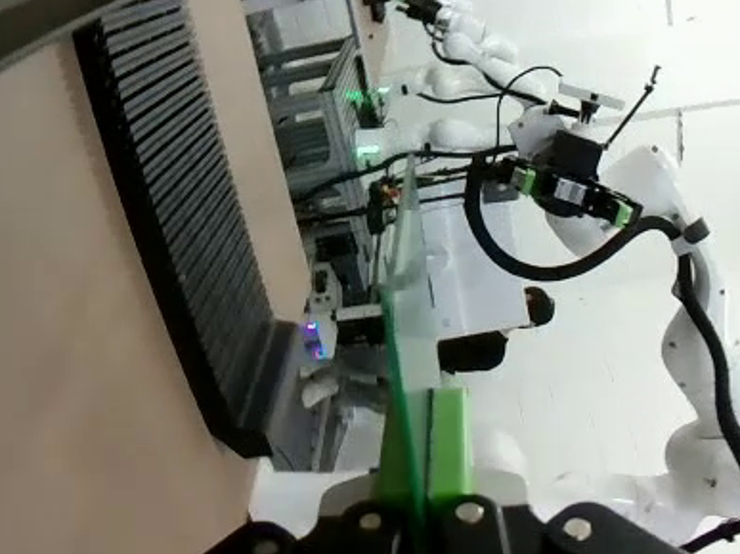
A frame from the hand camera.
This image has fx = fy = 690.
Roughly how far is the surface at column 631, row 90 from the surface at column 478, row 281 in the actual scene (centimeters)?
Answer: 231.5 centimeters or so.
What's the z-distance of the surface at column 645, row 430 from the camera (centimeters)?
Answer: The depth is 370.4 centimeters.
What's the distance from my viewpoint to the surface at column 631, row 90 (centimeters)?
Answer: Depth: 411.6 centimeters.
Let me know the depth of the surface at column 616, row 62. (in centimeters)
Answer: Roughly 404.4 centimeters.
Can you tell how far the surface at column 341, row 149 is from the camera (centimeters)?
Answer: I'd estimate 233.4 centimeters.
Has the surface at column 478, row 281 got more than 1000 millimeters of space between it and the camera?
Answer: yes
